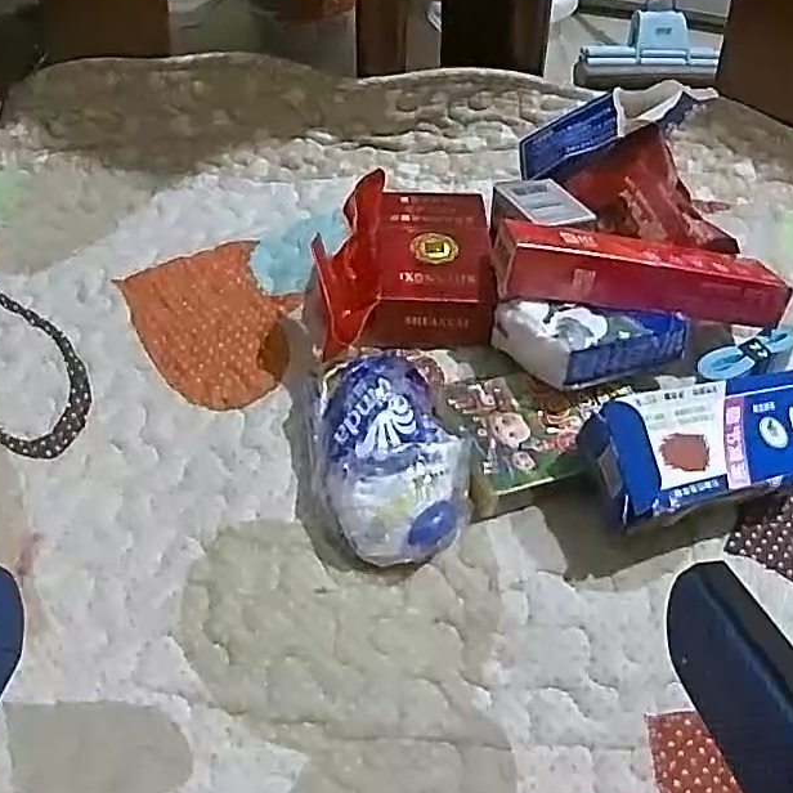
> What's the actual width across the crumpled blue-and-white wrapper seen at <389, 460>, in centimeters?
Roughly 6 centimeters.
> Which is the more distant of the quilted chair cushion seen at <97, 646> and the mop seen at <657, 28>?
The farther one is the mop.
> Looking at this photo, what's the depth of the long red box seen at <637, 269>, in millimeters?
Roughly 326 millimeters from the viewpoint.
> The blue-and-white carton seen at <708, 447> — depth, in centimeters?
About 28 centimeters from the camera.
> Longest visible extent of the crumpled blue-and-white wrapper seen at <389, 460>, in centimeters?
Estimated 9 centimeters.
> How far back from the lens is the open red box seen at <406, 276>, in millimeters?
362 millimeters.
